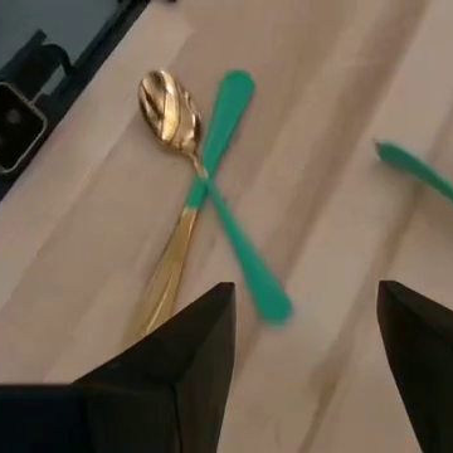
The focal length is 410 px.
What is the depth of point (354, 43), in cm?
27.5
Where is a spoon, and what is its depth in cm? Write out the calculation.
Position in the image: (170, 111)
Edge pixels: (151, 73), (276, 323)
Apparent size = √((276 − 151)² + (323 − 73)²) = 280 px
True size ≈ 17.1 cm
Distance = focal length × true size ÷ apparent size = 410 × 17.1 ÷ 280 = 25.0 cm
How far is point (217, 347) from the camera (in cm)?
8.3
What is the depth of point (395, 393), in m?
0.205
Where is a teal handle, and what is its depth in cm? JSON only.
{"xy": [237, 86], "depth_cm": 26.5}
